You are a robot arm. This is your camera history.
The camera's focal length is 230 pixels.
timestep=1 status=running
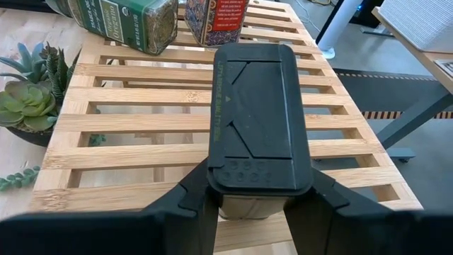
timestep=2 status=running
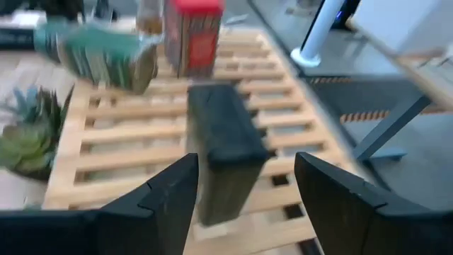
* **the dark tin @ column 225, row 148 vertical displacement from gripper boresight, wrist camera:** Up: 6mm.
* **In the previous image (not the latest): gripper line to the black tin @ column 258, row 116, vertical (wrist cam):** Up: 33mm.
